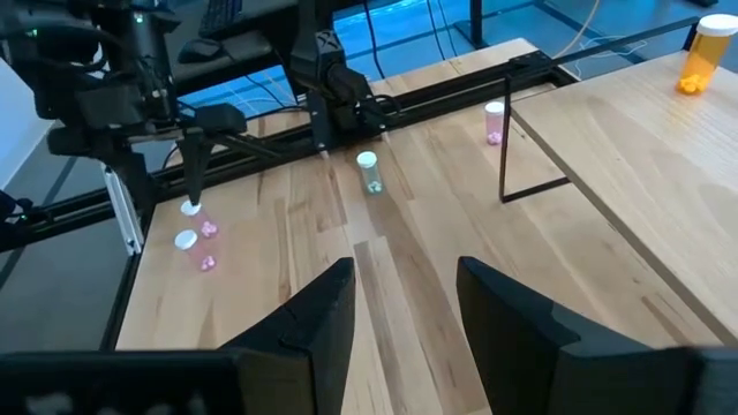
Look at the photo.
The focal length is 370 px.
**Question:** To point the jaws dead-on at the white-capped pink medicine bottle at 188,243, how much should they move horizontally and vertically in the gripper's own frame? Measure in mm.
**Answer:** left: 248 mm, then down: 149 mm

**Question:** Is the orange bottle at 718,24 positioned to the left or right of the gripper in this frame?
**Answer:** right

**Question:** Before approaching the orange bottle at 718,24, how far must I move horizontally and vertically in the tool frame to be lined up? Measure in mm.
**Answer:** right: 267 mm, then up: 91 mm

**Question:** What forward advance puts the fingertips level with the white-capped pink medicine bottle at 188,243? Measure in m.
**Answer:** about 0.325 m

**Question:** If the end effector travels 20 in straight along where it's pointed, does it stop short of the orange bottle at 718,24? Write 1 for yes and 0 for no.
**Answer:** 0

